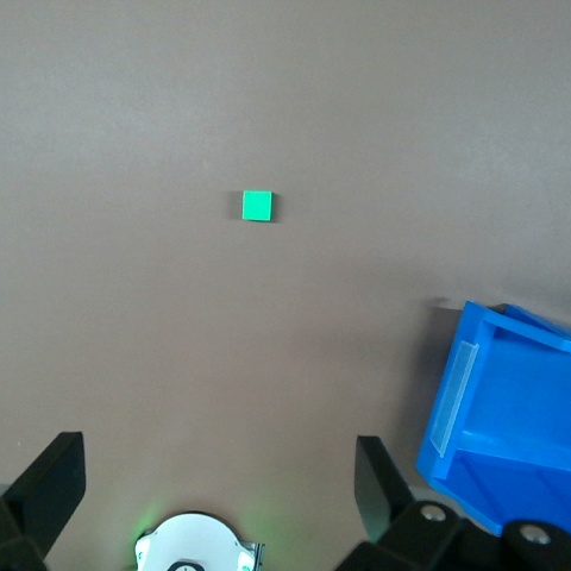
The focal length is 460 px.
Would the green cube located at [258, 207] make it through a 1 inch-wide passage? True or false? False
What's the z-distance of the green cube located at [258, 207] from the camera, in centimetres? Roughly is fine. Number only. 56
